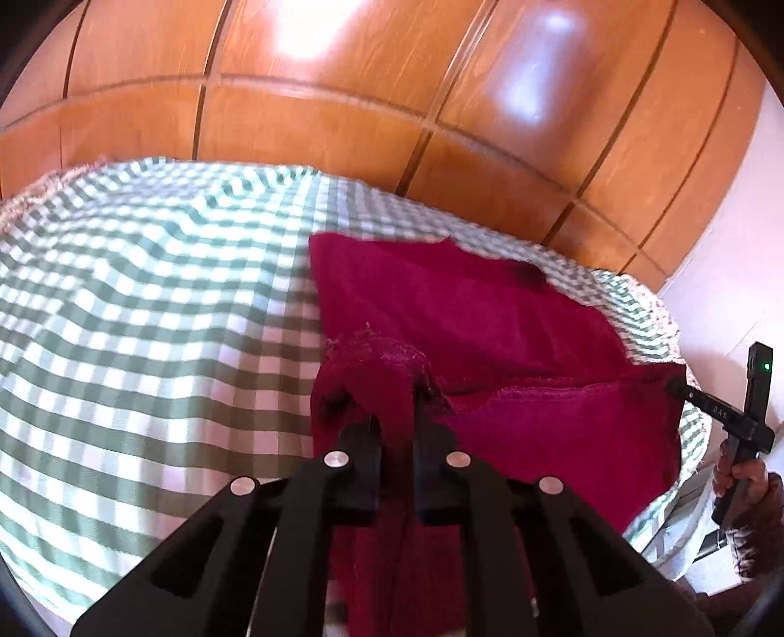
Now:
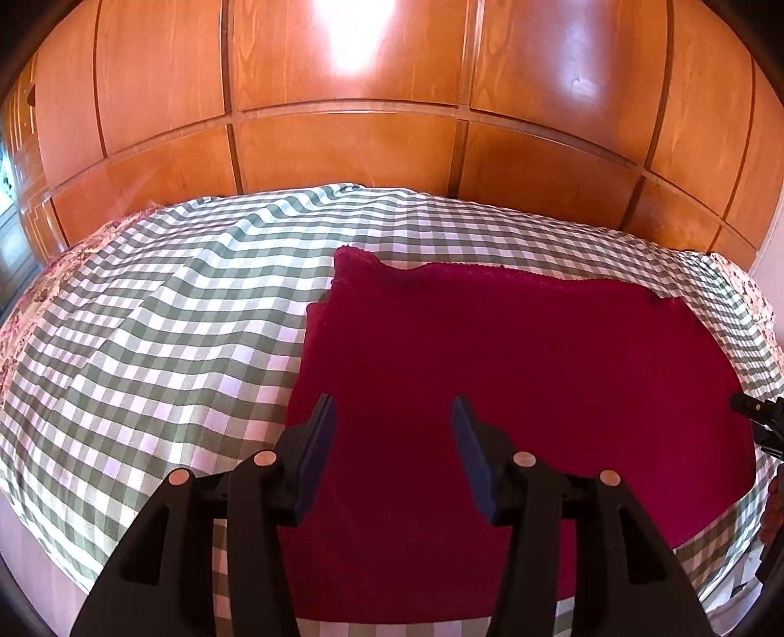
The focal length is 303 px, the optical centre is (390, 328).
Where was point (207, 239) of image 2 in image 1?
[174, 203]
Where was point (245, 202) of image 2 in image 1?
[205, 169]
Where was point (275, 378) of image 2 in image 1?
[273, 349]
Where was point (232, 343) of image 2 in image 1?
[222, 312]
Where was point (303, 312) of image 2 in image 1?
[287, 288]
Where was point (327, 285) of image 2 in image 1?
[308, 264]
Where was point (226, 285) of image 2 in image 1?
[201, 254]
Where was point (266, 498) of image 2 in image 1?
on the gripper
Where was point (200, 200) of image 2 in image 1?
[154, 160]
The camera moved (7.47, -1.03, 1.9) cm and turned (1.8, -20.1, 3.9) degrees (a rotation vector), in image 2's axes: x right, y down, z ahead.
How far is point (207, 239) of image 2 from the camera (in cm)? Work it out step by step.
Same point in image 1: (174, 203)
Lens distortion: too large to triangulate
Depth: about 31.5 cm
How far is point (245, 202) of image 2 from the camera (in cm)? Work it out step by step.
Same point in image 1: (205, 169)
Lens distortion: too large to triangulate
Depth: about 41.8 cm
